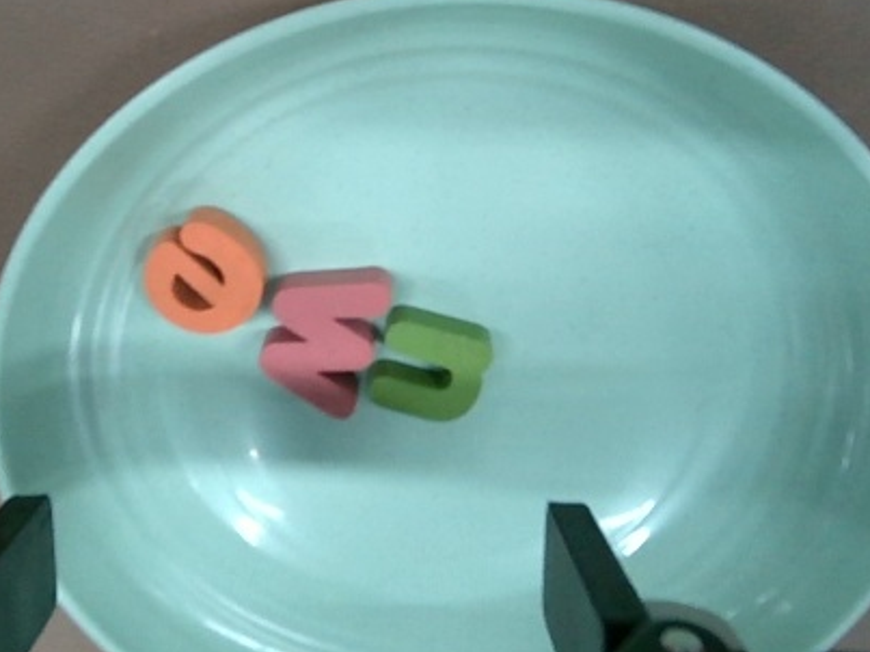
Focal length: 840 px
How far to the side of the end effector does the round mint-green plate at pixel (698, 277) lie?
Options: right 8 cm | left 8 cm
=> right 8 cm
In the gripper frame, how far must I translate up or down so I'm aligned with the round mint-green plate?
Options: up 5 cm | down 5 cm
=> up 5 cm
